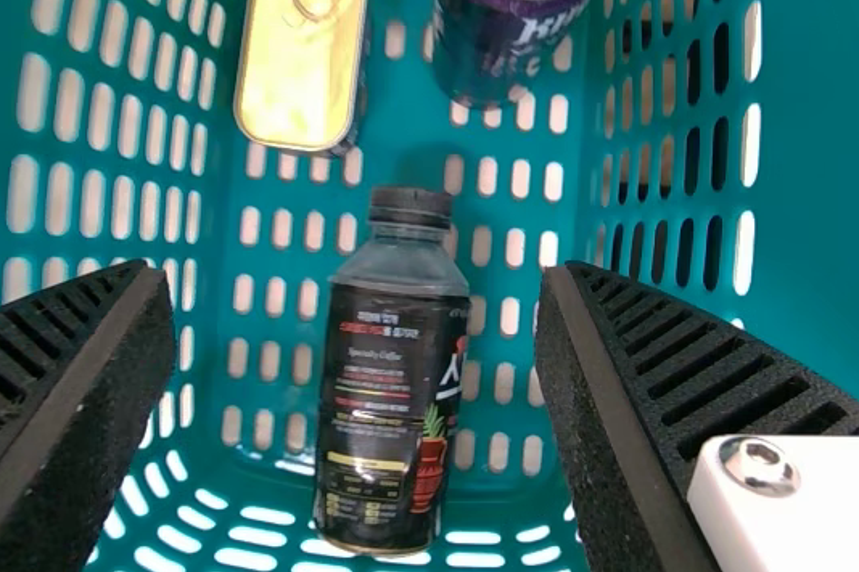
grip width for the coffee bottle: 6.0 centimetres
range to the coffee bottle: 26.9 centimetres
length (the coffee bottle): 16.2 centimetres
